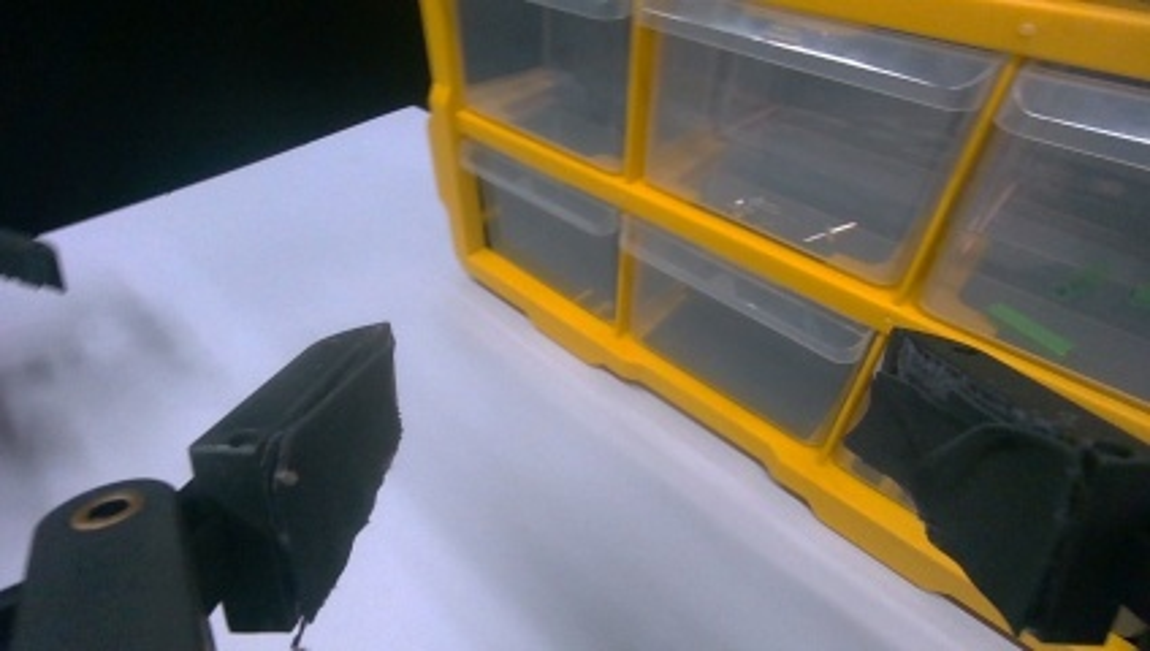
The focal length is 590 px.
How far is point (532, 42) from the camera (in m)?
0.268
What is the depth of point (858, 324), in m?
0.216
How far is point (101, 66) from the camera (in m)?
0.443
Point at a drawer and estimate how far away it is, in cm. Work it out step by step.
Pixel: (817, 112)
Edges: (655, 108), (946, 171)
Size in the image = √((946 - 655)² + (171 - 108)²) = 298 px
True size ≈ 10.9 cm
Depth = focal length × true size / size in the image = 590 × 10.9 / 298 = 21.6 cm
